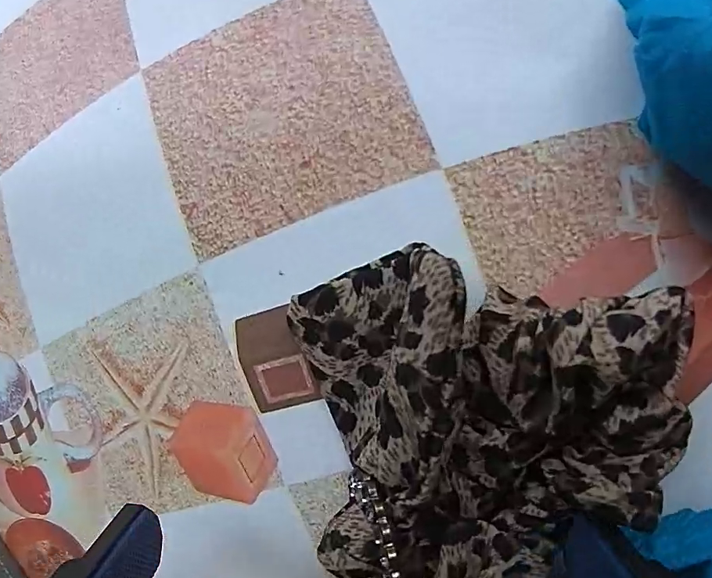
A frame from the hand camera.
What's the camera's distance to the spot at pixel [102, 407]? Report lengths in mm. 127 millimeters
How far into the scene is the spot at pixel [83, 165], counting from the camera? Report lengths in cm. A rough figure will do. 12 centimeters
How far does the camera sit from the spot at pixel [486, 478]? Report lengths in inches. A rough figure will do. 4 inches
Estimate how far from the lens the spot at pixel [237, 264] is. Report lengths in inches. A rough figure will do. 5 inches
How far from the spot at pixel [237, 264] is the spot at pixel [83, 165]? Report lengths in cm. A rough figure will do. 6 centimeters
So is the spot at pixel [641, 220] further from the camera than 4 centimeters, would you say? yes
